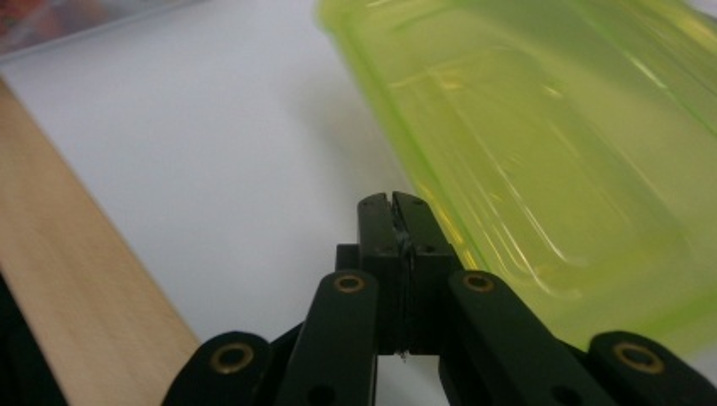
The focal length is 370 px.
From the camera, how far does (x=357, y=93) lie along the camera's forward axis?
0.617 ft

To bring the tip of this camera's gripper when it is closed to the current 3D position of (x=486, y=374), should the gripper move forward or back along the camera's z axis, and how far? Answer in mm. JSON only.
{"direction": "back", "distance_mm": 58}

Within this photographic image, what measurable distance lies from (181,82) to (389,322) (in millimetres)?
188

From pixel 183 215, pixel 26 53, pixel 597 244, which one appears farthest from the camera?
pixel 26 53

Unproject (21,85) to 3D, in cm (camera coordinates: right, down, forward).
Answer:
(-19.6, -6.8, 21.2)

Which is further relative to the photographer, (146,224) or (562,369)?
(146,224)

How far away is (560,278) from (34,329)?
21.3 cm

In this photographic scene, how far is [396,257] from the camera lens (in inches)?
3.09

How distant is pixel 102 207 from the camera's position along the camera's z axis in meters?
0.174

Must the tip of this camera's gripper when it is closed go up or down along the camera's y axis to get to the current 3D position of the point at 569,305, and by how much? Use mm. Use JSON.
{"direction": "down", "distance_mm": 30}

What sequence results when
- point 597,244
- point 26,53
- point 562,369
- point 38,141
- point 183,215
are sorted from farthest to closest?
point 26,53 > point 38,141 > point 183,215 > point 597,244 > point 562,369

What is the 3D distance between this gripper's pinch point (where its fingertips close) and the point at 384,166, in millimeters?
62

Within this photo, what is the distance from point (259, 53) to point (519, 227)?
6.46 inches

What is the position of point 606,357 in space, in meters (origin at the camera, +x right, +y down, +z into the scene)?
(0.037, 0.023, 0.055)

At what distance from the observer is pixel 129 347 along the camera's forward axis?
147 mm

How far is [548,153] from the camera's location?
0.169m

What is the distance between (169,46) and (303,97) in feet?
0.313

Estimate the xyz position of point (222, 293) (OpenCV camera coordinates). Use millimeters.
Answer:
(-56, 38, 152)

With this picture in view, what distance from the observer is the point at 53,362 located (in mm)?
146

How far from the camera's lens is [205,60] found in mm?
209

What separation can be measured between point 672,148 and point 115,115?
275 mm

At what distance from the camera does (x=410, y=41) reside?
0.199 meters

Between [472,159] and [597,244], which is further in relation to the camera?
[472,159]

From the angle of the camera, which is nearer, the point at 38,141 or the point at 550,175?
the point at 550,175

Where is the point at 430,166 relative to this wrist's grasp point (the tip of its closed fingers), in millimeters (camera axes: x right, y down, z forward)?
(25, -23, 59)

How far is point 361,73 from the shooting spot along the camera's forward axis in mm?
194

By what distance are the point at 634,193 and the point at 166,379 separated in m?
0.207
